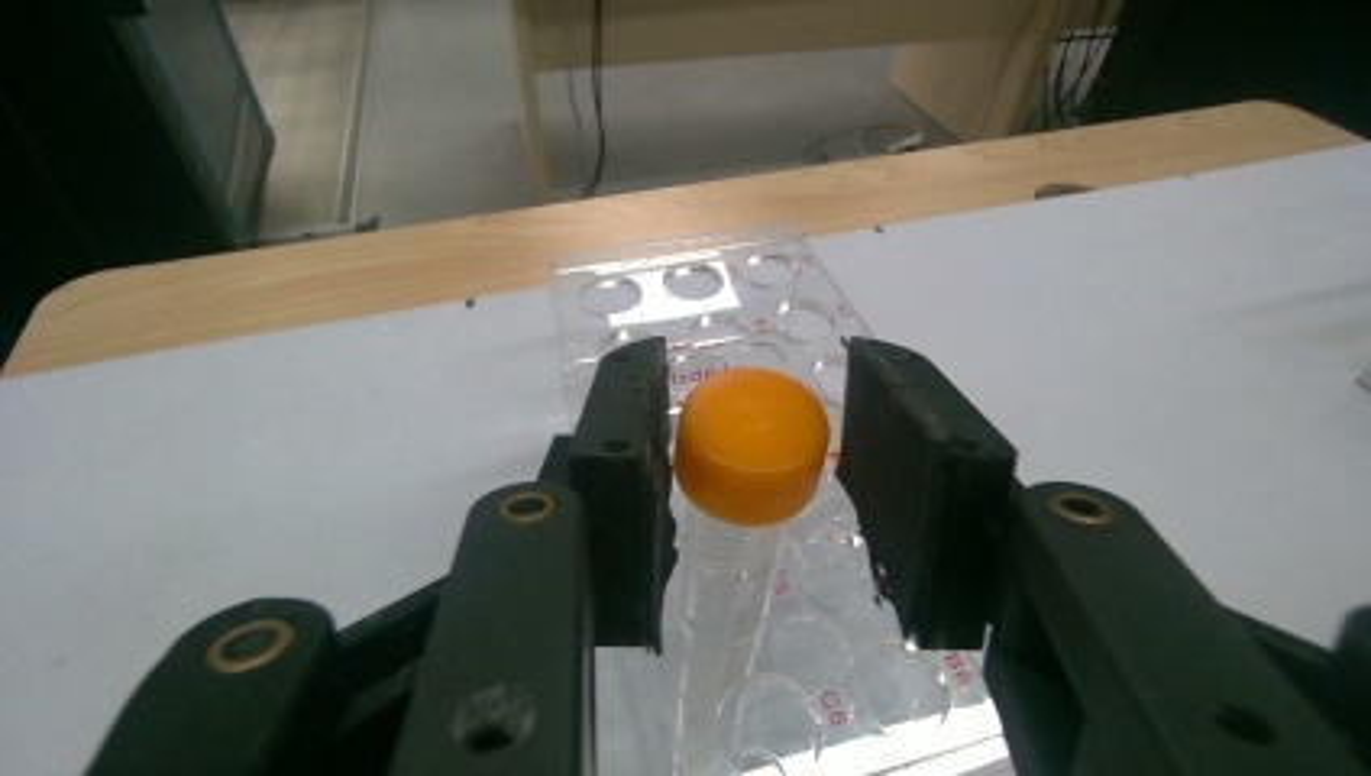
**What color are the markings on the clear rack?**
Red letters and numbers

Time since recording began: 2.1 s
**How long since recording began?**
It has been 2.1 seconds since recording began.

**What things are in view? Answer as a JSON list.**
["gripper", "clear tube with orange cap", "clear plastic rack", "table", "white table covering", "cables"]

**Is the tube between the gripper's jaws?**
Yes, the capped tube is between the two jaws.

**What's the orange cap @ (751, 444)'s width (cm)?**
2

